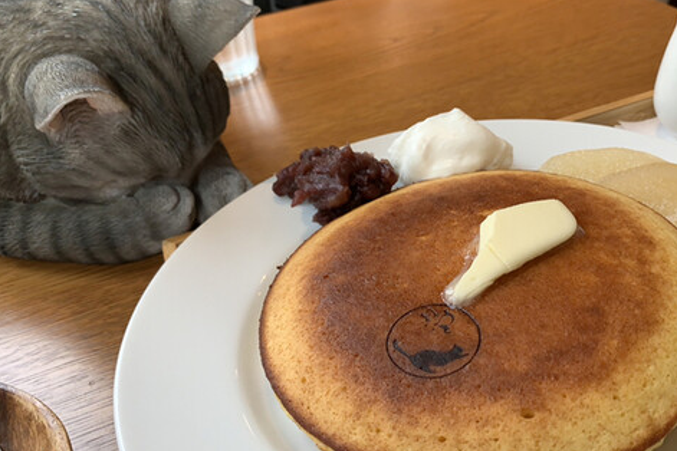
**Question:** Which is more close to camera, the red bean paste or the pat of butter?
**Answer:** the pat of butter

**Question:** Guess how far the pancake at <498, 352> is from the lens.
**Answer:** 308 mm

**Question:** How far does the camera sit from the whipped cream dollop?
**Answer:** 408 mm

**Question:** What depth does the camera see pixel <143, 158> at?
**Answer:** 386 mm

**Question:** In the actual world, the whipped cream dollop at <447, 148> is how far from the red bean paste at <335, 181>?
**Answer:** 51 mm

